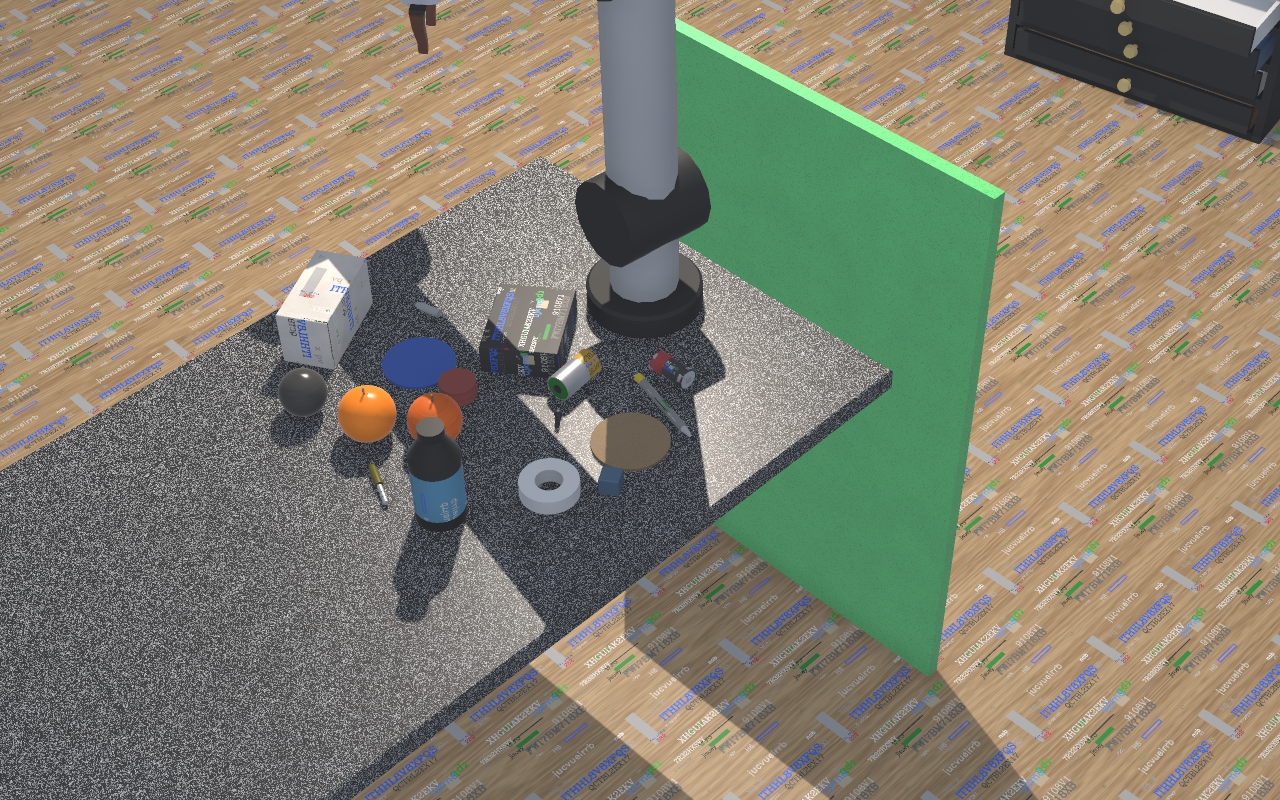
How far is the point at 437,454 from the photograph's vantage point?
78.83 inches

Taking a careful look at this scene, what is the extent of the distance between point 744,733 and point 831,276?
69.7 cm

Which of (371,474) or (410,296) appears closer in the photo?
(371,474)

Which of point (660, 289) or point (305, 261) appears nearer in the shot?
point (660, 289)

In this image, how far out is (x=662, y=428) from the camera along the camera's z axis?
2174mm

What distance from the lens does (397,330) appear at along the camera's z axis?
2312mm

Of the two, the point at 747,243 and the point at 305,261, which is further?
the point at 305,261

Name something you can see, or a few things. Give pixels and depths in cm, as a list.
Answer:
- box (324, 309): 223.0 cm

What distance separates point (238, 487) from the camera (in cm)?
212.4

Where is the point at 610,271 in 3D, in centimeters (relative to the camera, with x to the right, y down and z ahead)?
(-3.6, -15.6, 230.0)

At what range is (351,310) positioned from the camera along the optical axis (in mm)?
2282

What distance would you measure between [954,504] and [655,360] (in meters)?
0.550

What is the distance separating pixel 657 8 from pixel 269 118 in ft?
6.604

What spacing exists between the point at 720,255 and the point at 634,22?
0.666 metres

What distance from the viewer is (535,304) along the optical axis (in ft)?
7.481

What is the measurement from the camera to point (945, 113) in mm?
3838

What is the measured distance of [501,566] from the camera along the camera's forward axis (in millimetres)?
2031

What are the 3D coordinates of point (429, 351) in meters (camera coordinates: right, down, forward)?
(-0.253, -0.058, 2.277)
